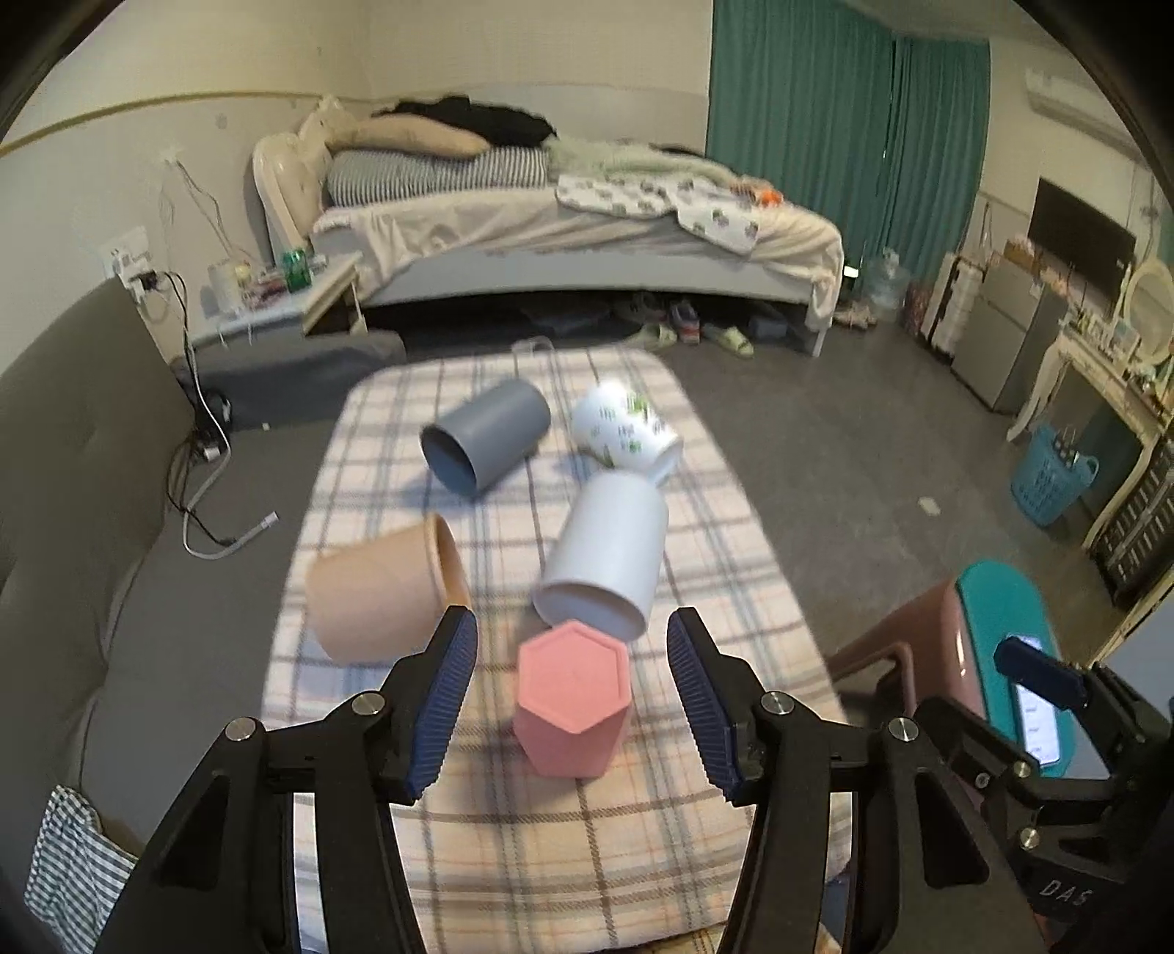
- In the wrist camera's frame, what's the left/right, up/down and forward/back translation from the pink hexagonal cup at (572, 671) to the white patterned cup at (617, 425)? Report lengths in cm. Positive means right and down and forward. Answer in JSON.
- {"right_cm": 3.7, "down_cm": -13.3, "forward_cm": 18.6}
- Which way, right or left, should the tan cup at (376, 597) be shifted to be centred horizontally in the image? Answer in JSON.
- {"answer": "right"}
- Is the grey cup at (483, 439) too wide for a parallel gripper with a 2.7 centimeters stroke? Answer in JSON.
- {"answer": true}
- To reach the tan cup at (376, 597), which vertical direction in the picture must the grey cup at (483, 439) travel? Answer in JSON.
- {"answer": "down"}
